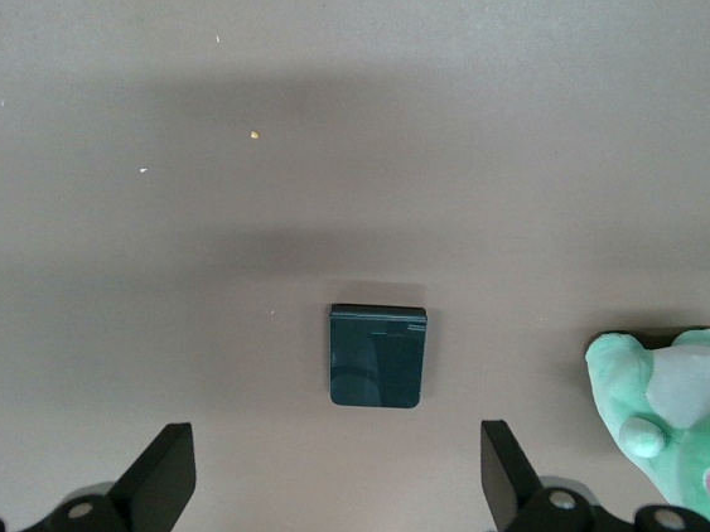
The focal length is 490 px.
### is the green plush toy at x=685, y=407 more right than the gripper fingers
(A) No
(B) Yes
(B)

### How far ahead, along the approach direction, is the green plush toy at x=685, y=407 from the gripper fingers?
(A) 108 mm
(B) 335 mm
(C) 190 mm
(A)

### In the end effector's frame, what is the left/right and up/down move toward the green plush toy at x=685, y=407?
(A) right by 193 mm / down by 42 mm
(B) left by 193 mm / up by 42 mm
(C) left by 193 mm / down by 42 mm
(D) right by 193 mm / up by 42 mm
(A)

